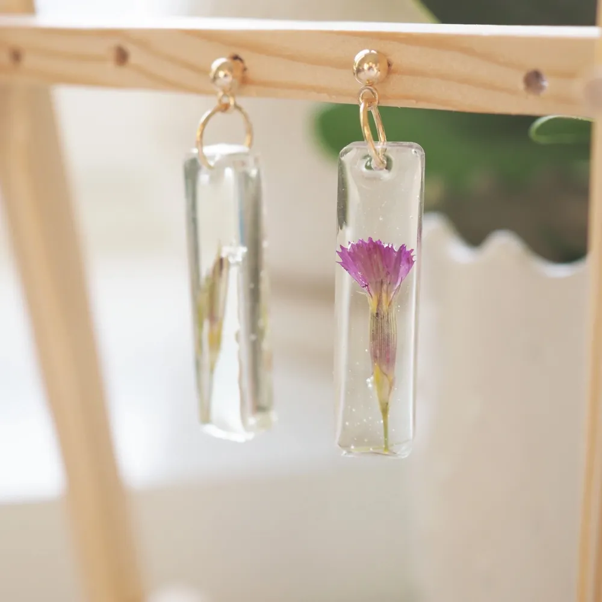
Question: Tell me if the gold jump ring @ (368, 132) is farther away than the surface at (551, 445).
Answer: Nope.

Question: Tell me if the pressed purple flower in resin @ (381, 304) is farther away than the surface at (52, 277).
Answer: Nope.

Question: Tell me if the surface at (436, 323) is farther away than the clear rectangular resin pendant @ (378, 298).
Answer: Yep.

Question: i need the depth for the surface at (593, 449)
Answer in a sentence.
Answer: The distance from the camera to the surface at (593, 449) comes out to 12.8cm.

